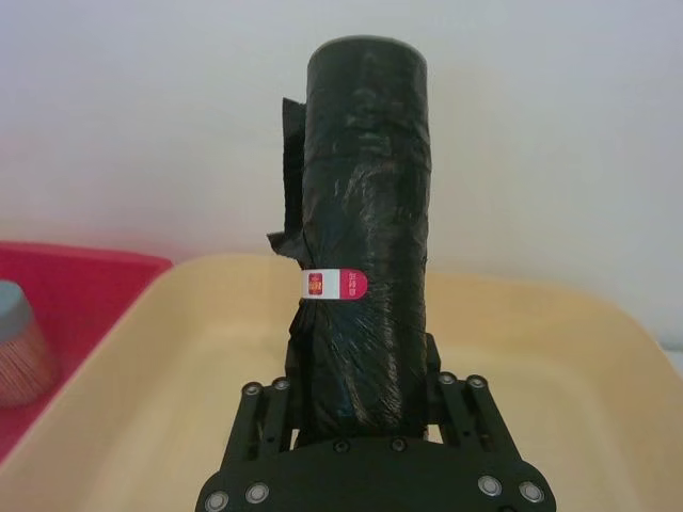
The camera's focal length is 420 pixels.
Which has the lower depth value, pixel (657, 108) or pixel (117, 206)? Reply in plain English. Between pixel (657, 108) and pixel (117, 206), the lens is nearest to pixel (657, 108).
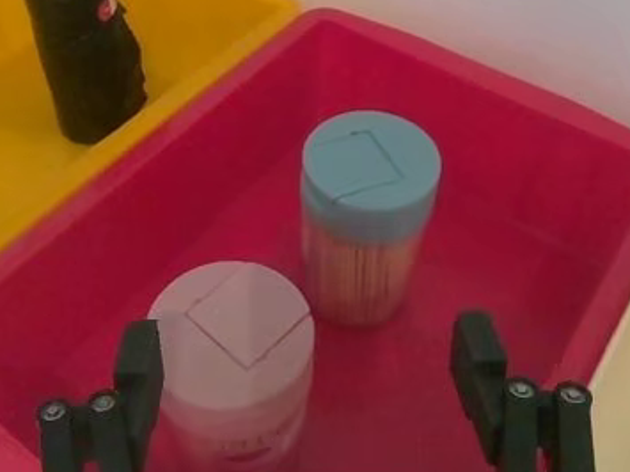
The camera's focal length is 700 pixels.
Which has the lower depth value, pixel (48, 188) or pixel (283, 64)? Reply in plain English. Between pixel (48, 188) and pixel (283, 64), the lens is nearest to pixel (48, 188).
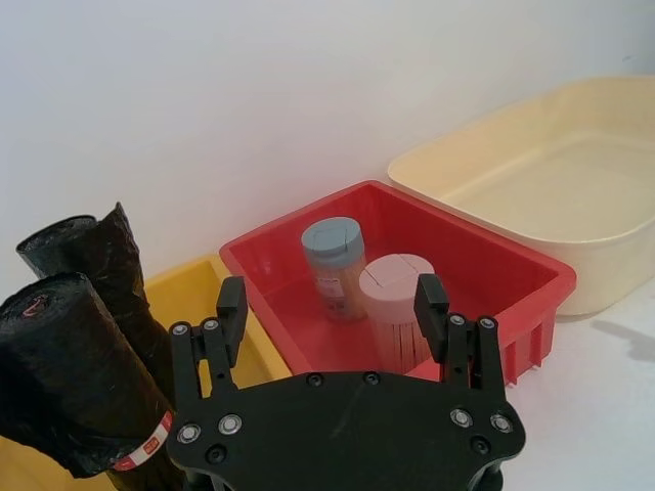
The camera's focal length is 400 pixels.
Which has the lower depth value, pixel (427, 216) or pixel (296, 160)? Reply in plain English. Between pixel (427, 216) and pixel (296, 160), the lens is nearest to pixel (427, 216).
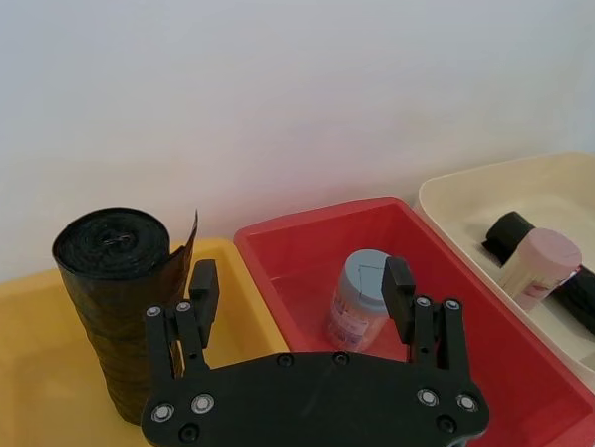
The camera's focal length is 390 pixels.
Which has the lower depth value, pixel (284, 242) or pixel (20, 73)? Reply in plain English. Between pixel (284, 242) and pixel (20, 73), the lens is nearest to pixel (20, 73).
